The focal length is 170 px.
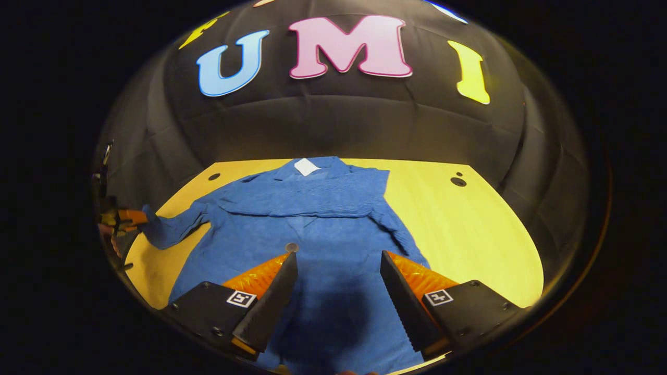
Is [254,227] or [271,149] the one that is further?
[271,149]

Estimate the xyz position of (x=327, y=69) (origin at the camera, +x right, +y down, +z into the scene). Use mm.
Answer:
(-21, -402, 358)

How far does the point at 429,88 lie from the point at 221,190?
70.7cm

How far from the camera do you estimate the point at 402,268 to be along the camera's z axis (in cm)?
10.7

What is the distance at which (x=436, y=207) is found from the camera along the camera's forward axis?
32.7 centimetres

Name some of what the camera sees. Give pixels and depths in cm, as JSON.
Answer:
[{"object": "yellow wooden table", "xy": [469, 224], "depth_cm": 26.6}, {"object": "blue button-front jacket", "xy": [333, 229], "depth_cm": 28.9}]

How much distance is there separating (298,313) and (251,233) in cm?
19.3

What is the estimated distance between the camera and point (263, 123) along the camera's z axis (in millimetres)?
496

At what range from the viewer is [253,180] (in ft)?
1.506

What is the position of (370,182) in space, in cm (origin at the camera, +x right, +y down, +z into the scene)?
(8.6, -2.6, 39.9)

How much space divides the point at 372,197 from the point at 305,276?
226 mm

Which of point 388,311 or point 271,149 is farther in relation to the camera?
point 271,149

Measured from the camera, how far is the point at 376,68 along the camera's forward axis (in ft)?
1.106

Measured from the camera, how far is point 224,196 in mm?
377

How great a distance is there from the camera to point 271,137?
0.537m

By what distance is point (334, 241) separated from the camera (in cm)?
26.1

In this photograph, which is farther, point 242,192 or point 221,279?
point 242,192

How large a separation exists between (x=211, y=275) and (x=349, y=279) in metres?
0.228
